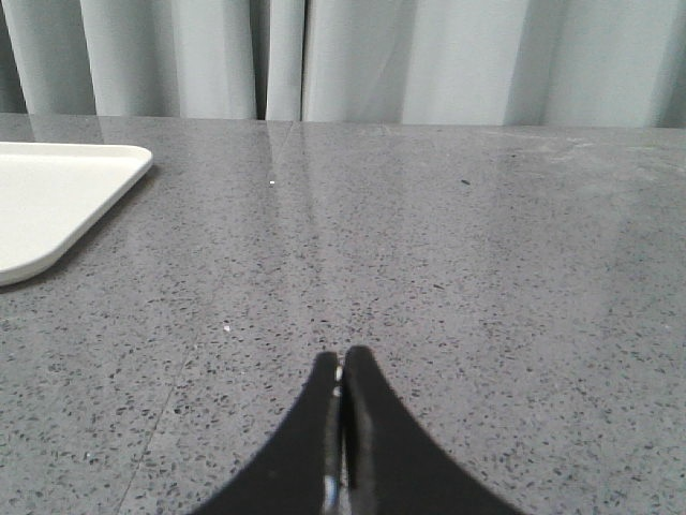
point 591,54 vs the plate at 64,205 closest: The plate at 64,205
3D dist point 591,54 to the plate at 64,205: 54.5cm
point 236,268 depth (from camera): 30.5cm
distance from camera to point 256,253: 32.3cm
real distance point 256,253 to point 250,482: 26.0cm
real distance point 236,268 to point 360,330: 9.2cm
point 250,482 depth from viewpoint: 6.8cm
